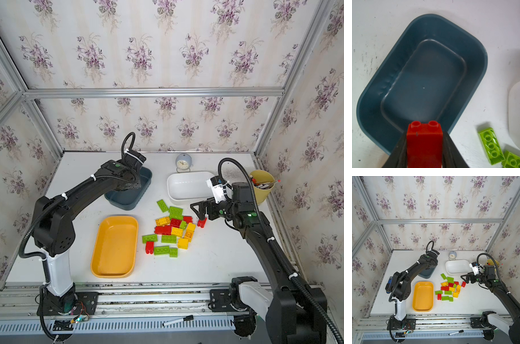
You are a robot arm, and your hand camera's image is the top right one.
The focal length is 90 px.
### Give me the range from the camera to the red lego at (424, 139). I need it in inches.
approximately 3.1 in

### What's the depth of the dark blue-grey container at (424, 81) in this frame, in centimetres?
approximately 23.0 cm

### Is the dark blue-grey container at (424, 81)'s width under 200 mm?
yes

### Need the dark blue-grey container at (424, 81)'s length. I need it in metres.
approximately 0.243 m

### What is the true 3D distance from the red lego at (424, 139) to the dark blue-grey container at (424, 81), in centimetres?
approximately 15.9 cm

